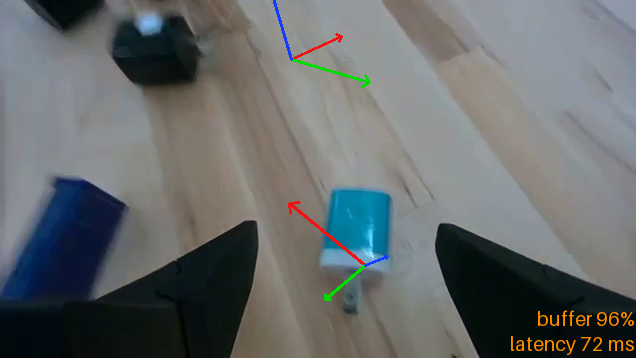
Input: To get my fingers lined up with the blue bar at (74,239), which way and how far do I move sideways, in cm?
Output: 12.0 cm to the left.
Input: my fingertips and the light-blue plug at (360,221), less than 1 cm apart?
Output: Nope.
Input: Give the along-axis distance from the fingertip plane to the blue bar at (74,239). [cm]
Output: 2.9 cm.
